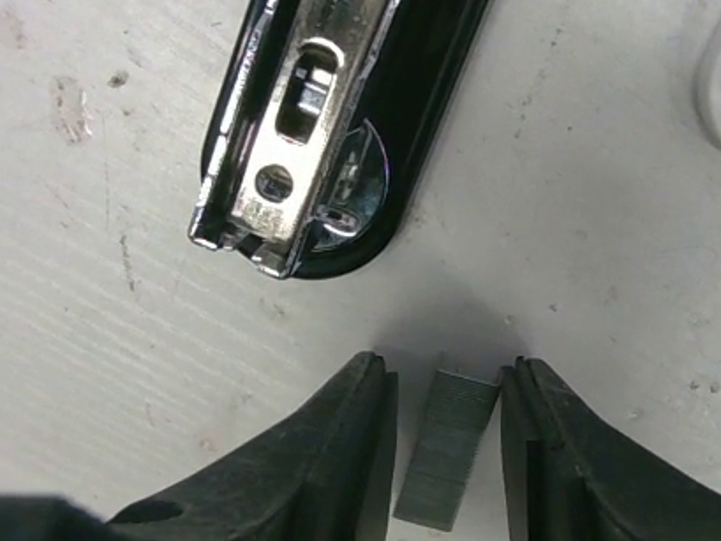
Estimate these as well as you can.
For this image, determine the depth of the point at (515, 168). Use a full sentence.

Looking through the camera, the point at (515, 168) is about 13.4 centimetres away.

the point at (171, 277) or the point at (707, 497) nearer to camera
Use a full sentence.

The nearer to the camera, of the point at (171, 277) and the point at (707, 497), is the point at (707, 497).

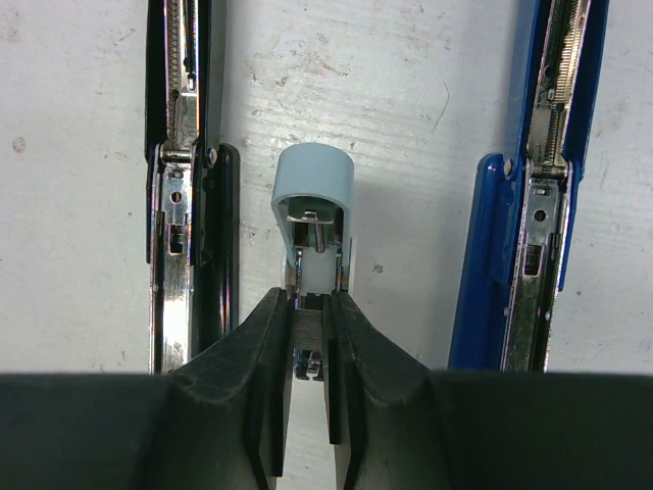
For this image, determine the depth of the point at (52, 107). Use a full sentence.

Looking through the camera, the point at (52, 107) is about 18.8 centimetres away.

the point at (249, 179) or the point at (168, 59) nearer to camera
Use a full sentence.

The nearer to the camera, of the point at (249, 179) and the point at (168, 59), is the point at (168, 59).

